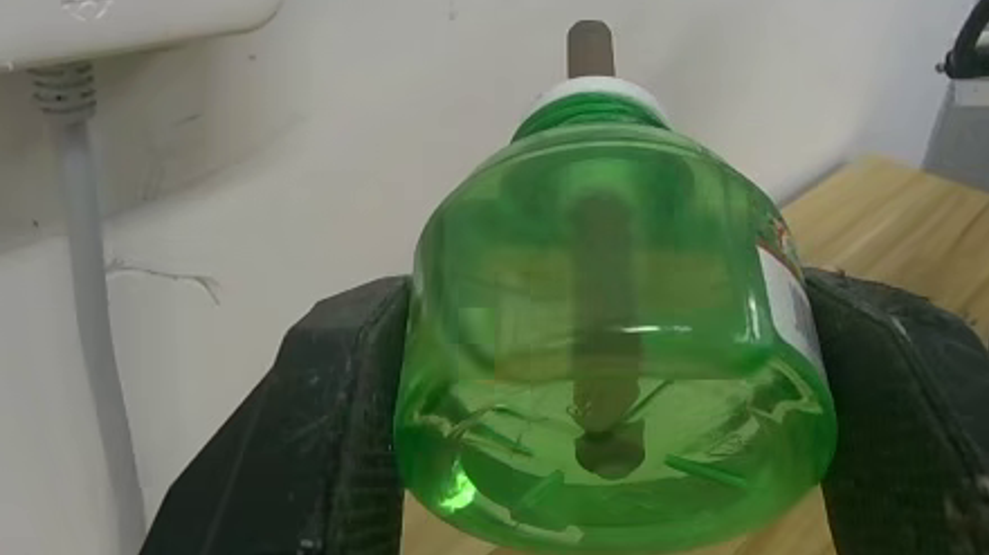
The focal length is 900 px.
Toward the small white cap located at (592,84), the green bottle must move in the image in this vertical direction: up.
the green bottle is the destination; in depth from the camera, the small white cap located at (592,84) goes closer
